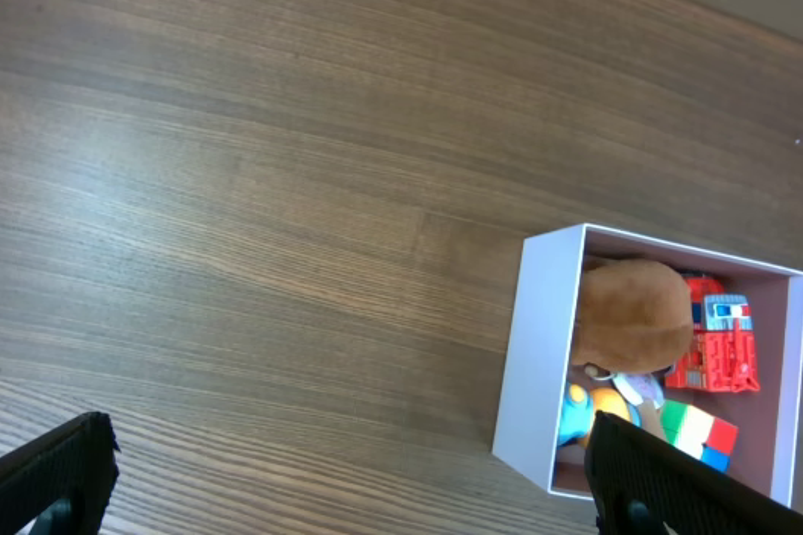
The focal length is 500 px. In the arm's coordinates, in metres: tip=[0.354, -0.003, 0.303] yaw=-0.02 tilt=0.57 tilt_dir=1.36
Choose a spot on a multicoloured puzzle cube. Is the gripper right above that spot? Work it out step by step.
Multicoloured puzzle cube: pixel (703, 435)
Where the gripper would land: (304, 343)
Error right in the image ≈ 0.316 m
Error up in the image ≈ -0.069 m
Image right, in the arm's axes = (cos(yaw), sin(yaw)) = (cos(-0.02), sin(-0.02)) = (1.000, -0.020)
Image up, in the arm's axes = (-sin(yaw), cos(yaw)) = (0.020, 1.000)
Move = error right × image right + error up × image up = 0.316 × (1.000, -0.020) + (-0.069) × (0.020, 1.000) = (0.315, -0.075) m
Goal = tip + move = (0.354, -0.003) + (0.315, -0.075) = (0.669, -0.078) m
Length of the move = √(0.315² + (-0.075)²) = 0.324 m
Lined up (within 0.02 m)? 0.324 ≥ 0.02, so no
